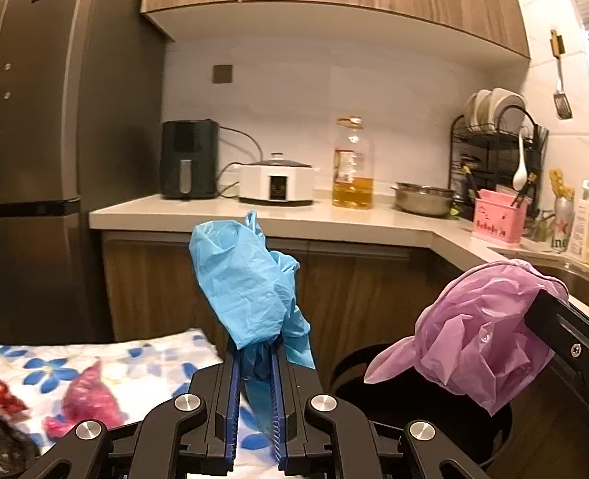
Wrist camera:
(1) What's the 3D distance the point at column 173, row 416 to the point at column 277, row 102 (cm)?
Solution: 138.8
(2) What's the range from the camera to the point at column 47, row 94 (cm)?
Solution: 61.1
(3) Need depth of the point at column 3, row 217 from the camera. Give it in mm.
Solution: 681
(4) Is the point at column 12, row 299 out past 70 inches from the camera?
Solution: No.
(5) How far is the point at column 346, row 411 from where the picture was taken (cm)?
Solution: 7.2
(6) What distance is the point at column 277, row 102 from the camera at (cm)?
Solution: 130.1
